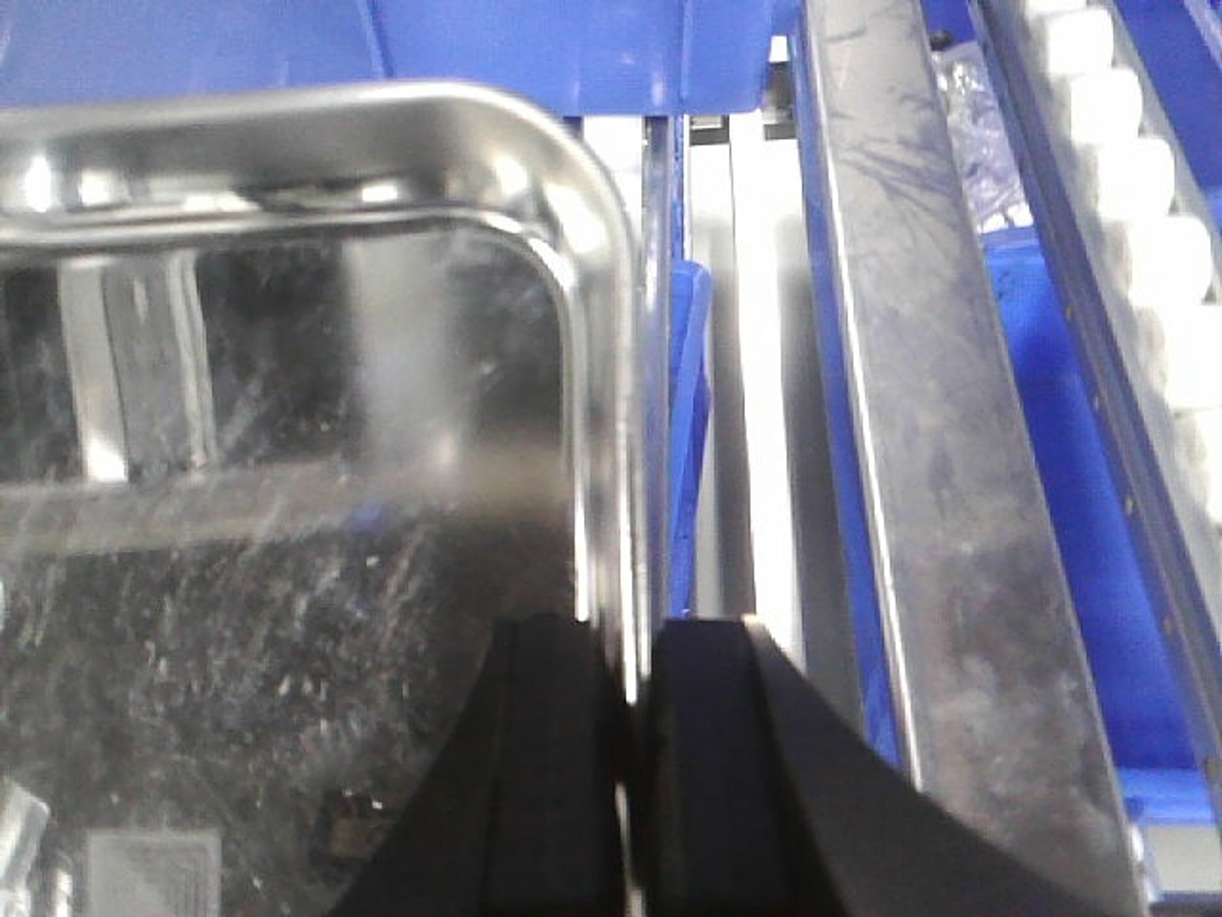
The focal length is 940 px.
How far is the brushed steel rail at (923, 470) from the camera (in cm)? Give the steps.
True size ≈ 4.1 cm
Endpoints: (863, 485), (1030, 445)
Apparent size = sqrt((1030 - 863)^2 + (485 - 445)^2) = 172 px
Distance = focal length * true size / apparent size = 940 * 4.1 / 172 = 22.4 cm
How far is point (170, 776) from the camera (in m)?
0.187
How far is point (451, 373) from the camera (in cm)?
20.5
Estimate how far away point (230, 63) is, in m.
0.332
